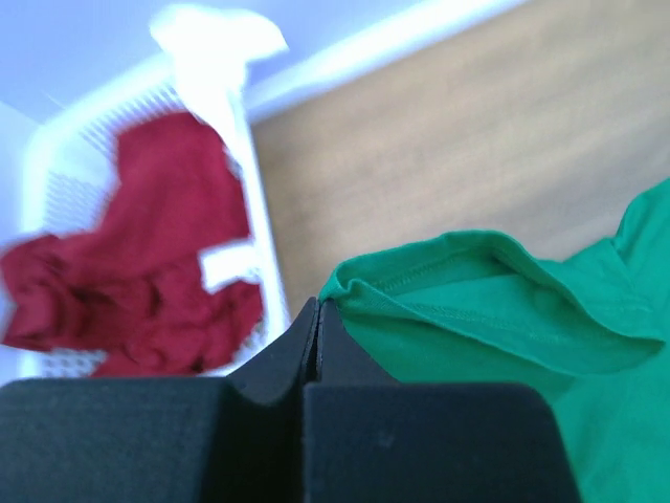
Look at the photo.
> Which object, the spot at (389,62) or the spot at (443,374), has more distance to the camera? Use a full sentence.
Of the spot at (389,62) and the spot at (443,374), the camera is farther from the spot at (389,62).
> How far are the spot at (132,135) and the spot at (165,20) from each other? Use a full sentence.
As the crow flies, the spot at (132,135) to the spot at (165,20) is 0.120 metres.
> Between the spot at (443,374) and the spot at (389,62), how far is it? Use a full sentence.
A straight line from the spot at (389,62) to the spot at (443,374) would be 0.386 metres long.
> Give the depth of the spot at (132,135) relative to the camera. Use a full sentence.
By my estimate, the spot at (132,135) is 0.402 metres from the camera.
